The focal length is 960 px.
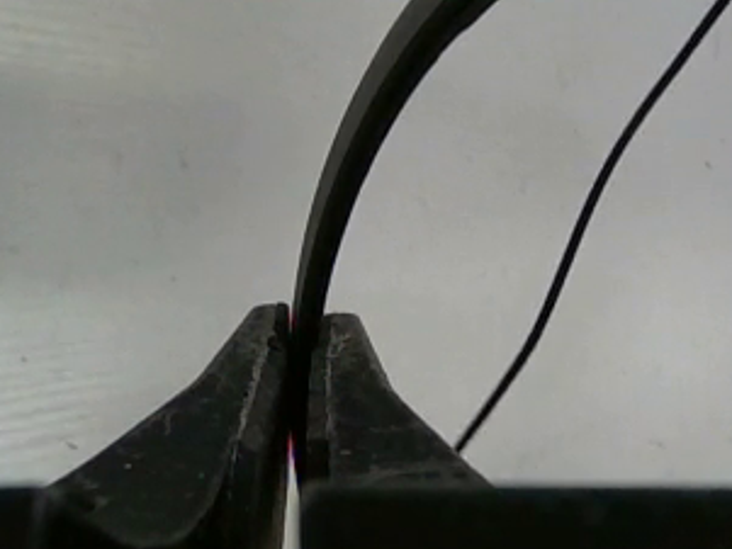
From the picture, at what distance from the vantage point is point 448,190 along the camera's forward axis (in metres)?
0.414

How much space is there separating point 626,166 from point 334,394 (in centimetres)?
42.4

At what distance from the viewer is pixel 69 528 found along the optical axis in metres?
0.041

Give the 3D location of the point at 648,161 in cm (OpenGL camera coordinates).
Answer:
(15.1, 6.1, -51.2)

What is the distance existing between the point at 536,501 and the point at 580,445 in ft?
1.573

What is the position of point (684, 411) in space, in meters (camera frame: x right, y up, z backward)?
(0.185, -0.079, -0.561)

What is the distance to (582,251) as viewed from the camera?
481 mm

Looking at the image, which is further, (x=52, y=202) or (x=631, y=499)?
(x=52, y=202)

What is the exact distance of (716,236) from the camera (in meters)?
0.567

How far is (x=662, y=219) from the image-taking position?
527 millimetres

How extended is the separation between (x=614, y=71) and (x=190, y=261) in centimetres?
26.1

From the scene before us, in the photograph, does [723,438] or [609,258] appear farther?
[723,438]

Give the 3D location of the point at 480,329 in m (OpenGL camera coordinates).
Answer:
(0.052, -0.024, -0.437)

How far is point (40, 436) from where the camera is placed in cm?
30.2

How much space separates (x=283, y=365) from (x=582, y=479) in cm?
40.4

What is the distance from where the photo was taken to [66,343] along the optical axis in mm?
305

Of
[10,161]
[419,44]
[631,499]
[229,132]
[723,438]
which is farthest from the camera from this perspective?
[723,438]

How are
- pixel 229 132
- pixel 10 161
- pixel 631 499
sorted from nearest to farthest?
pixel 631 499 < pixel 10 161 < pixel 229 132

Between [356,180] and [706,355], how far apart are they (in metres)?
0.500

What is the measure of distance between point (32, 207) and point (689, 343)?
15.70 inches

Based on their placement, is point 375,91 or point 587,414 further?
point 587,414

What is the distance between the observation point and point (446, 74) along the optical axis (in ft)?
1.330

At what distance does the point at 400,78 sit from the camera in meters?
0.115
